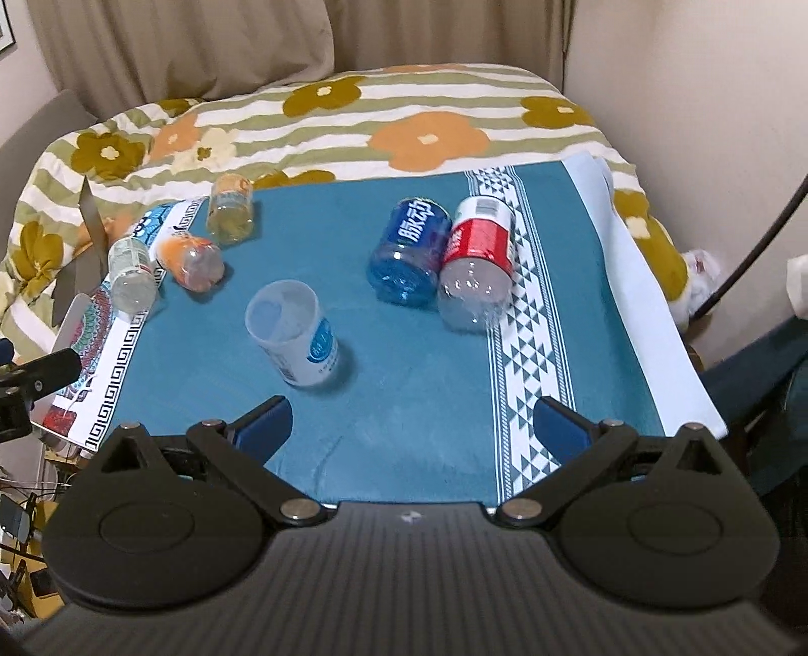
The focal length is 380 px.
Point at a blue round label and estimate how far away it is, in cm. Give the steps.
Position in the image: (321, 344)
Opposite edges: (315, 363), (328, 323)
Size in the image = √((328 - 315)² + (363 - 323)²) = 42 px
True size ≈ 3.3 cm
Distance from the camera = focal length · true size / size in the image = 380 · 3.3 / 42 = 29.9 cm
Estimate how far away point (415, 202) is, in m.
0.352
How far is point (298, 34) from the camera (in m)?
1.069
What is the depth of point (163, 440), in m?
0.077
